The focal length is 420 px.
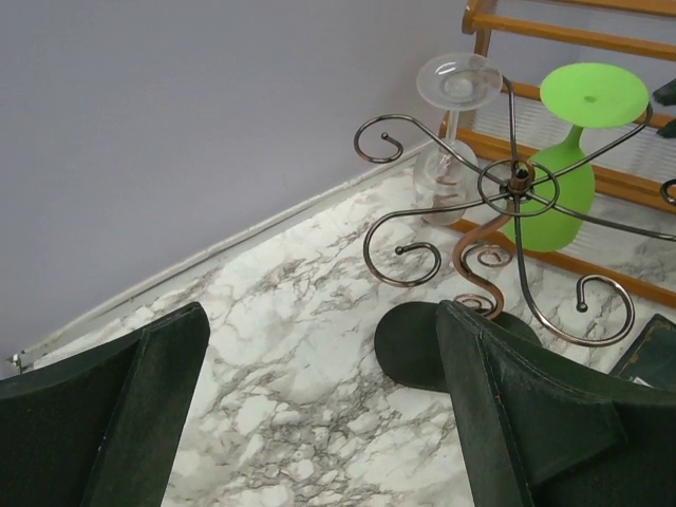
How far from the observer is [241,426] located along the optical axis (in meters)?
0.538

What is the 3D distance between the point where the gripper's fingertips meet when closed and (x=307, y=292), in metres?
0.492

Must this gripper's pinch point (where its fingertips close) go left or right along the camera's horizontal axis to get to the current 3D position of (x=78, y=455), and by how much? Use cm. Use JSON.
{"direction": "left", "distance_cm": 4.1}

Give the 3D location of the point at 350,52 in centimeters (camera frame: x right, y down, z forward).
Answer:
(1.2, -29.2, 58.1)

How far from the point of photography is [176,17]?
441mm

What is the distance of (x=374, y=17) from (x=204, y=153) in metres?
0.300

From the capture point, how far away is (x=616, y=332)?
1.810ft

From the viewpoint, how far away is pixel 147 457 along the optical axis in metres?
0.102

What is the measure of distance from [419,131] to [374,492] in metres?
0.596

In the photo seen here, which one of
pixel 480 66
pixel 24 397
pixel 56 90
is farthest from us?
pixel 56 90

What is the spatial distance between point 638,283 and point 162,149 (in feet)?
2.170

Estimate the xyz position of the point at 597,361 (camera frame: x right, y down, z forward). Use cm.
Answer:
(33.2, 13.3, 53.3)

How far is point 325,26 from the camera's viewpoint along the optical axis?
1.759 feet

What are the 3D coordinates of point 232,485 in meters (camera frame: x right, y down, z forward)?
(-0.133, 0.276, 0.501)

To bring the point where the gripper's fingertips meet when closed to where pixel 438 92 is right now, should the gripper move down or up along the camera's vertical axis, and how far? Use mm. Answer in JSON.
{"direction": "up", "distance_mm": 157}

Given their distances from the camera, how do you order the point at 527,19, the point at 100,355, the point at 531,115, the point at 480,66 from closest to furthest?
the point at 100,355
the point at 480,66
the point at 527,19
the point at 531,115

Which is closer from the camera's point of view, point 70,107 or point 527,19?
point 70,107

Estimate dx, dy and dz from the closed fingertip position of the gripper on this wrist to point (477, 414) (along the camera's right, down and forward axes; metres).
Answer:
(0.043, 0.023, -0.040)

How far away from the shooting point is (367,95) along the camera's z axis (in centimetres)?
65.2

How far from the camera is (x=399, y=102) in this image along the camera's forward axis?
0.700 metres

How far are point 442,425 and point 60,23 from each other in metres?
0.597

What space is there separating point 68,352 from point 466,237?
613mm

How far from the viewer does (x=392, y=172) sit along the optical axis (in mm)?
757

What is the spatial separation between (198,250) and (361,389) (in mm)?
361

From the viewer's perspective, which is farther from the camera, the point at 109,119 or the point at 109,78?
the point at 109,119

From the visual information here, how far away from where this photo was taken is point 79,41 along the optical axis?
0.411m

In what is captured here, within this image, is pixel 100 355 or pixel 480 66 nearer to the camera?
pixel 100 355
